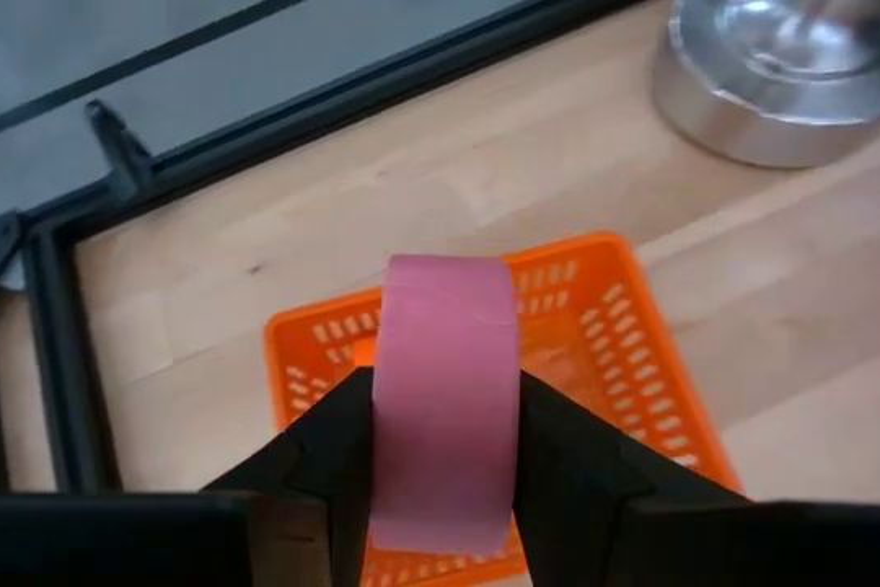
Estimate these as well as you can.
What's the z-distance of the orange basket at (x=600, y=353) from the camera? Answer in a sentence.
Seen from the camera, the orange basket at (x=600, y=353) lies at a depth of 241 millimeters.

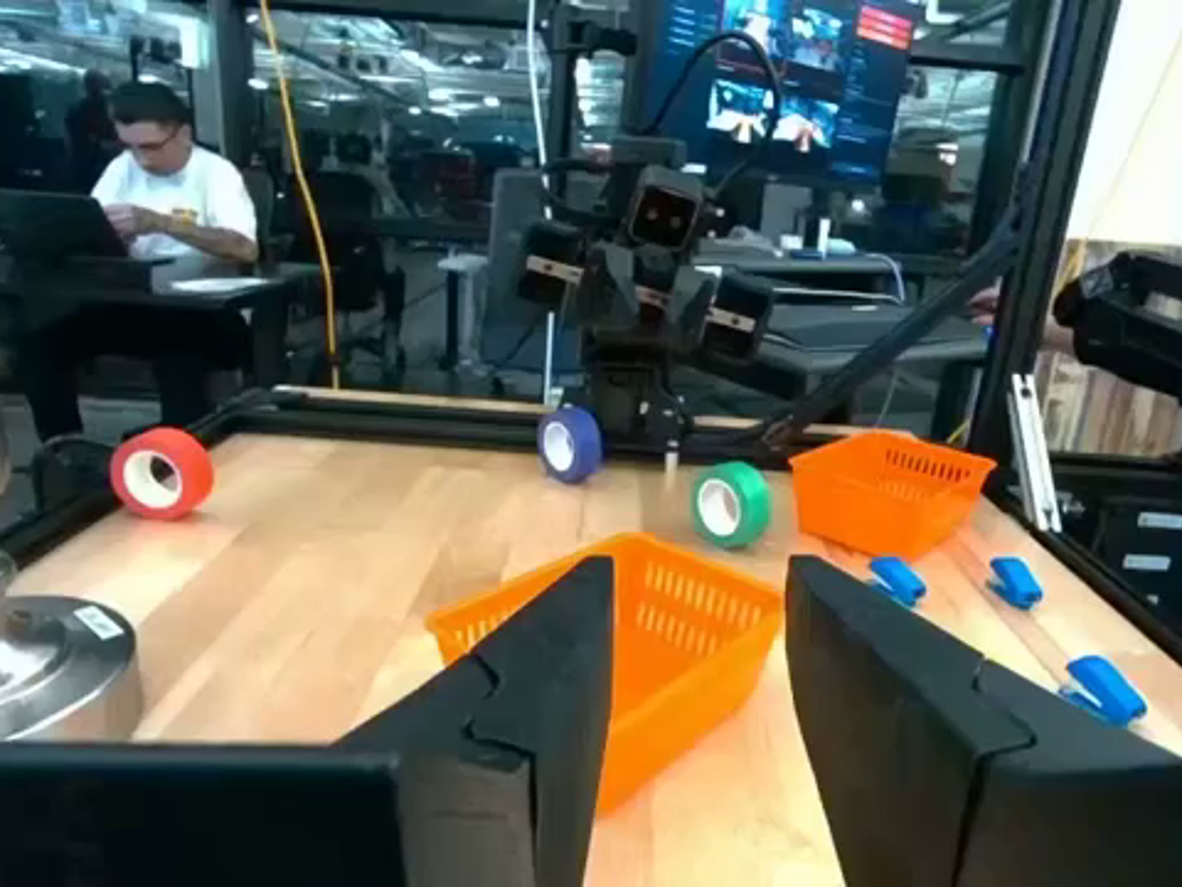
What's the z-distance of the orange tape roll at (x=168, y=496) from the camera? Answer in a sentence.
Seen from the camera, the orange tape roll at (x=168, y=496) lies at a depth of 559 millimeters.

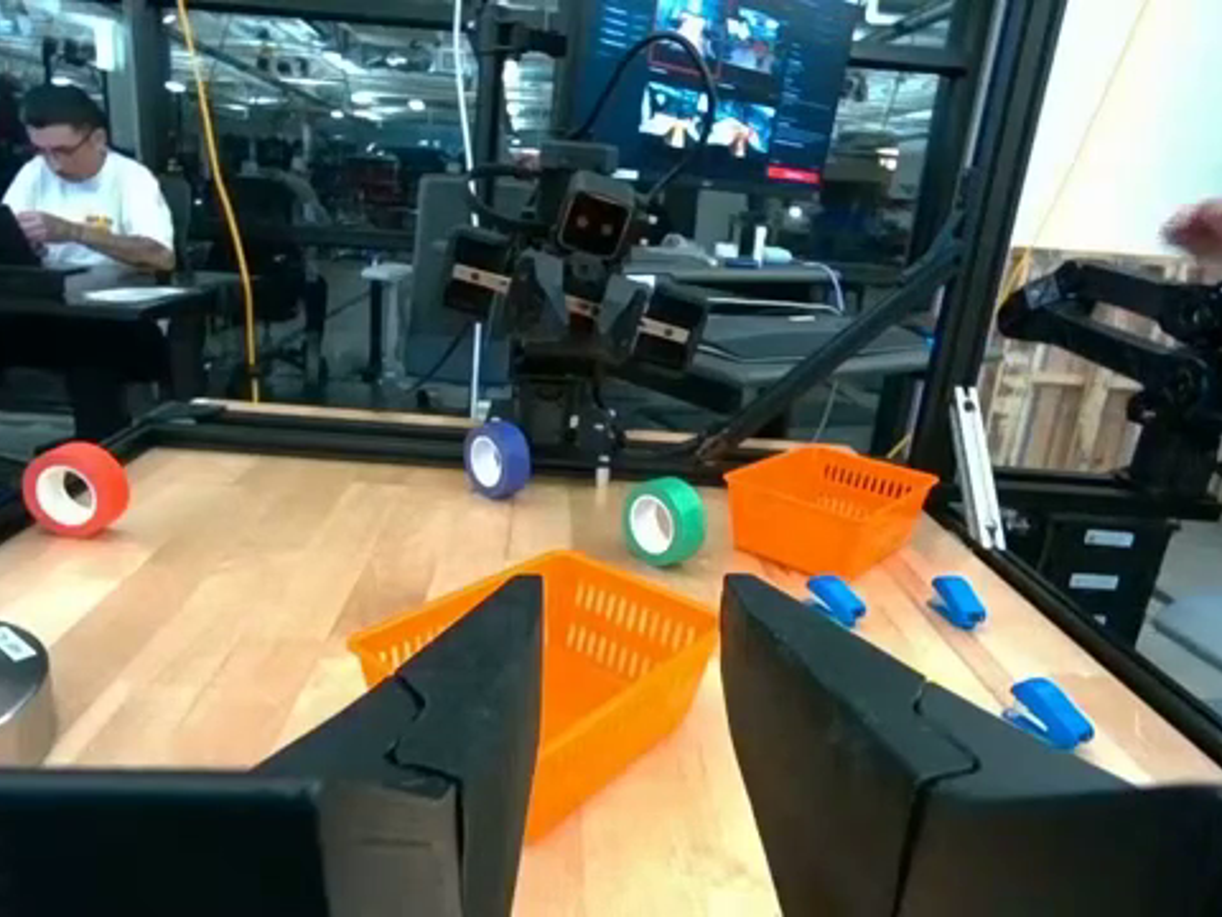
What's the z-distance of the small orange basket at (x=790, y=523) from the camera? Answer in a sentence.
Seen from the camera, the small orange basket at (x=790, y=523) lies at a depth of 599 millimeters.

